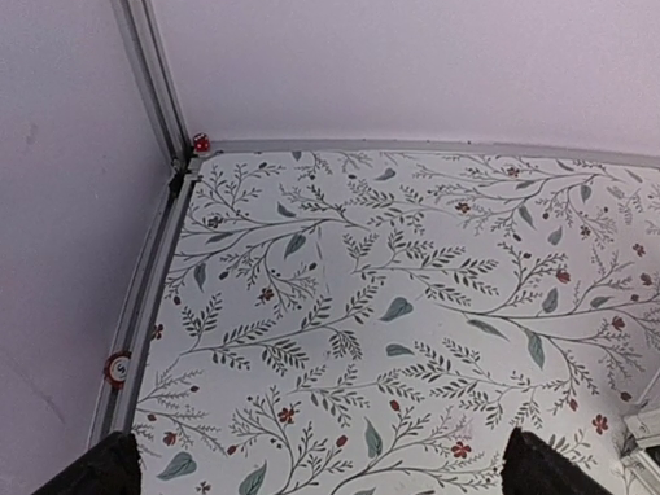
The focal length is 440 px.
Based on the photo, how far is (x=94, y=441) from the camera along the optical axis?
351 millimetres

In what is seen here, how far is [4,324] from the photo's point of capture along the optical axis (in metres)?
0.256

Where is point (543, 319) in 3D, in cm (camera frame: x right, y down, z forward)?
(19.5, 6.6, 36.8)

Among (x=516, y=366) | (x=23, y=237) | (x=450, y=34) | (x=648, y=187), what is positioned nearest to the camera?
(x=23, y=237)

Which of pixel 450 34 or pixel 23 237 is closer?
pixel 23 237

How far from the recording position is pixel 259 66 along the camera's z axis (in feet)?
1.525

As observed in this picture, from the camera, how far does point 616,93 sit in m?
0.452

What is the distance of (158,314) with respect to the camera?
15.10 inches

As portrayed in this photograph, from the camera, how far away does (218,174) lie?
0.491 metres

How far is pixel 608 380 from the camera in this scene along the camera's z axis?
1.075 ft

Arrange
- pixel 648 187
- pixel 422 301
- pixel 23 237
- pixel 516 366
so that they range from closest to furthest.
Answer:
pixel 23 237, pixel 516 366, pixel 422 301, pixel 648 187

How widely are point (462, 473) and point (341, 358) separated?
0.136 meters

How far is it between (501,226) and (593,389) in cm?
19.0

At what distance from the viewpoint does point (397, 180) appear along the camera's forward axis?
1.563 feet

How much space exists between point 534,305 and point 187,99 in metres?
0.450

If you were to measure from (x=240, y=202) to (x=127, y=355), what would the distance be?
19.9 centimetres

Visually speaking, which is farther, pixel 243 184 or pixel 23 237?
pixel 243 184

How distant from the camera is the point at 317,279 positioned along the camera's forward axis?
40.3 cm

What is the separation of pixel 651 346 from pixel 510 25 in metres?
0.358

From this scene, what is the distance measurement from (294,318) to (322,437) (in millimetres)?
108

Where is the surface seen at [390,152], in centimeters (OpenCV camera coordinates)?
(7.1, -11.1, 50.5)

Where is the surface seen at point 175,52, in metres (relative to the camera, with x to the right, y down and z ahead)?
(-0.175, -0.222, 0.449)

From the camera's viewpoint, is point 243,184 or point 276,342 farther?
point 243,184
